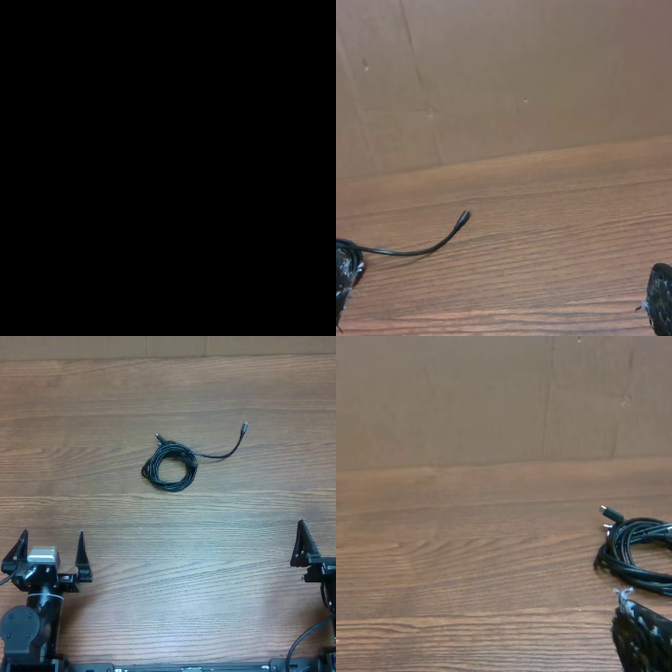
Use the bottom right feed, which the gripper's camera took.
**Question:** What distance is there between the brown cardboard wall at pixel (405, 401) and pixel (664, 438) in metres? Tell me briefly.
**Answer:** They're about 0.522 m apart.

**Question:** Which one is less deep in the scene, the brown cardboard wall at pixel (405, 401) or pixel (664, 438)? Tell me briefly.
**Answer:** The brown cardboard wall at pixel (405, 401) is the nearer one.

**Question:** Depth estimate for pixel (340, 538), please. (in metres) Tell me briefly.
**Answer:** 0.399 m, roughly.

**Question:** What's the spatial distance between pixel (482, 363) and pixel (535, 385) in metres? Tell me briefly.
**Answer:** Around 0.104 m, point to point.

